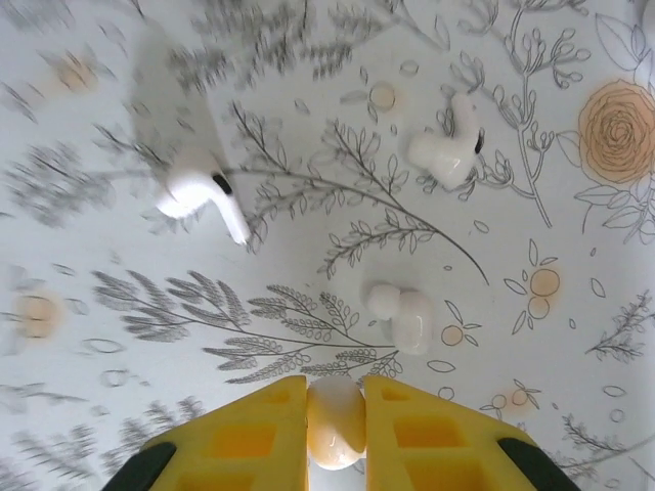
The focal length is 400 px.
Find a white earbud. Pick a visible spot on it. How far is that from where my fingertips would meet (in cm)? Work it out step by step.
Where the fingertips would meet: pixel (335, 397), depth ≈ 9.3 cm
White earbud: pixel (448, 158), depth ≈ 12.9 cm
Ahead = object depth − fingertip depth = 12.9 − 9.3 = 3.6 cm
Right of the fingertips ≈ 3.7 cm
Down from the fingertips ≈ -6.4 cm
Straight-line distance = √(ahead² + right² + down²) = √(3.6² + 3.7² + (-6.4)²) = 8.2 cm
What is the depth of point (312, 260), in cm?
13.7
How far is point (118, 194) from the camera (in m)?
0.124
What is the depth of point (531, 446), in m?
0.061
